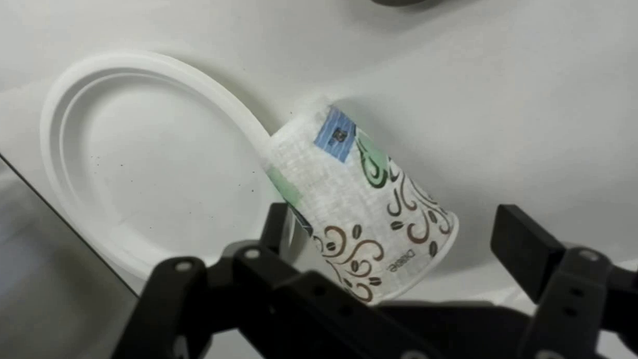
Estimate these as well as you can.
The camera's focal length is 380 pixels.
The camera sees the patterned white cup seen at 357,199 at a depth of 208 millimetres.
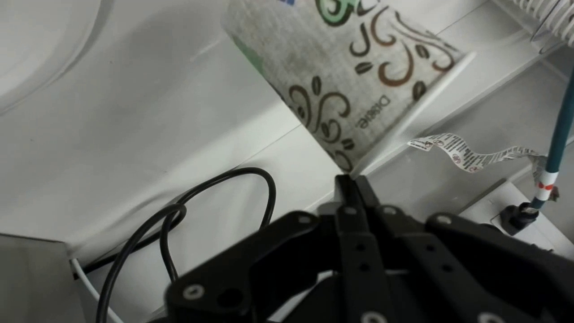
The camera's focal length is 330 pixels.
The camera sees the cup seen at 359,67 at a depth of 143 millimetres.
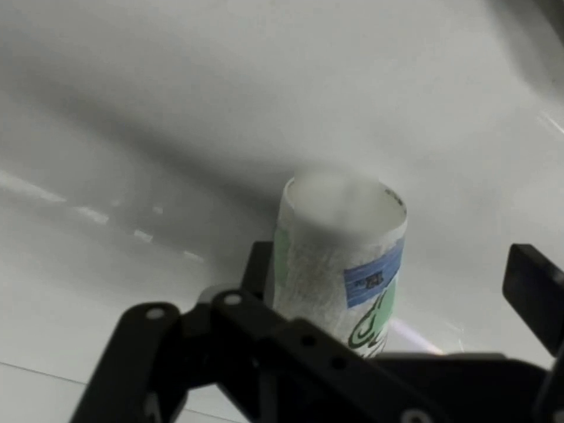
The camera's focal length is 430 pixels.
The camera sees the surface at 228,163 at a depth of 224 millimetres.
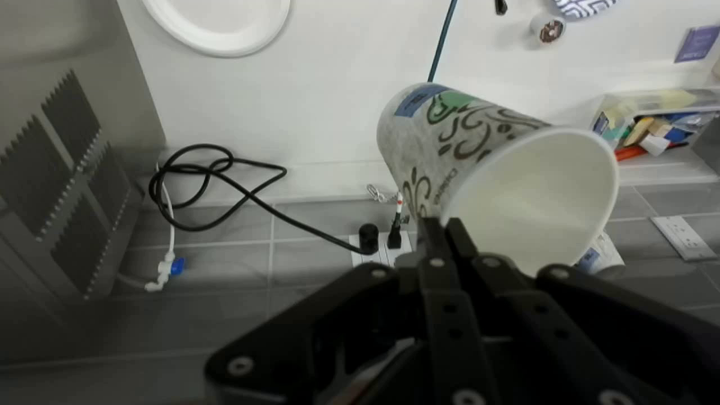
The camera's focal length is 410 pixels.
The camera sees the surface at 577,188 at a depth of 204 millimetres.
